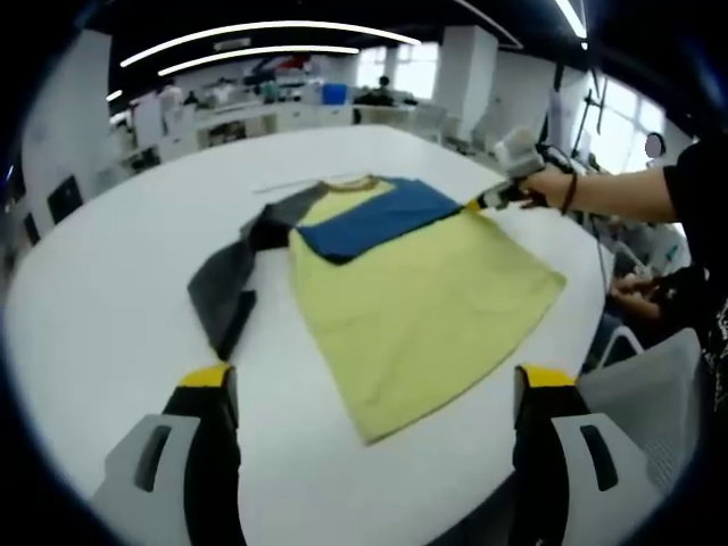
> the depth at the point at (195, 133)?
Approximately 141.2 centimeters
> Report the depth value at the point at (250, 101).
Approximately 405.4 centimeters
> The point at (323, 373) — depth?
Approximately 19.1 centimeters
> Going by depth from the camera, is the point at (255, 114) the nearer one relative to the point at (466, 429)?
No
> Taking depth into account, what's the distance between the point at (466, 429) and the point at (195, 133)?
Approximately 240.9 centimeters
> In this photo, does the point at (487, 443) lie less than 7.8 centimeters from the point the shot was taken from?
No
> If I'm looking through this camera, how far away is the point at (410, 413)?
Approximately 16.9 centimeters
